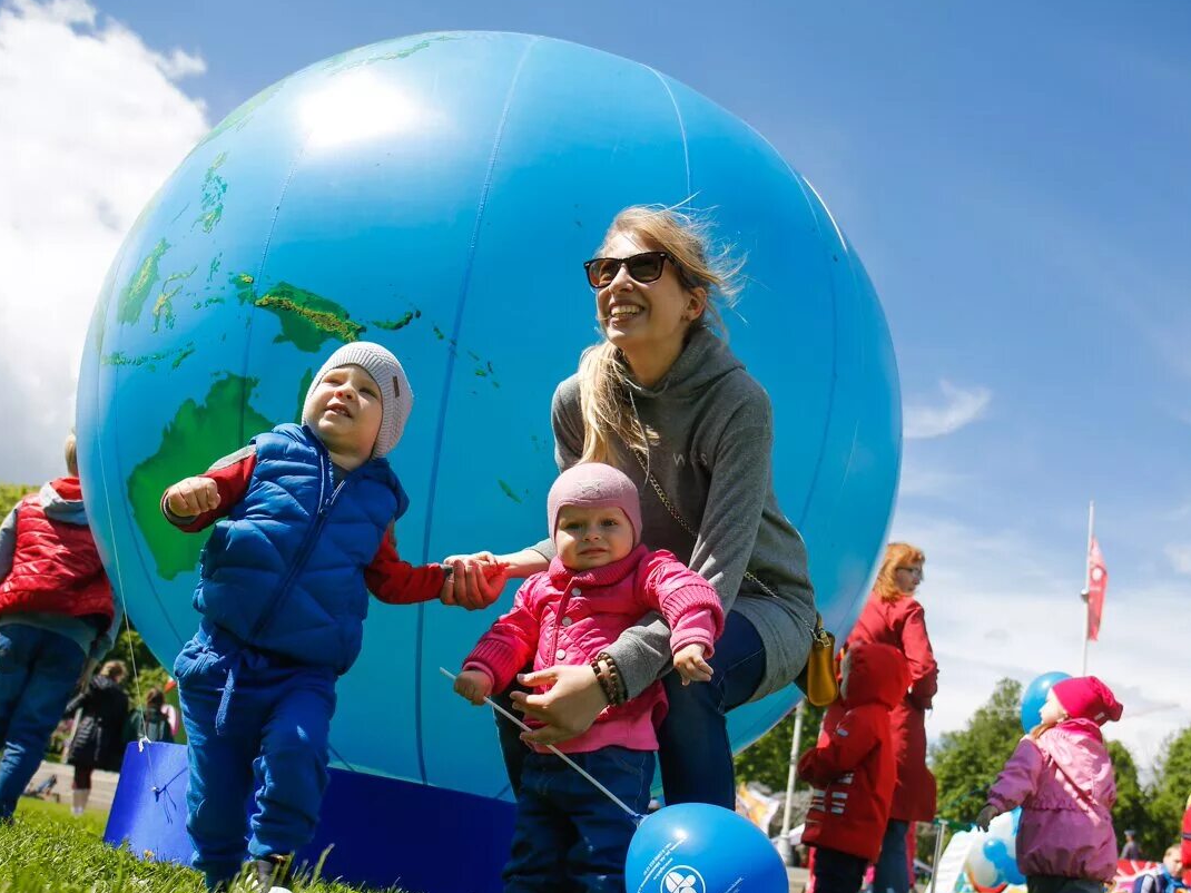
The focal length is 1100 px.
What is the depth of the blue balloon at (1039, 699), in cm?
599.6
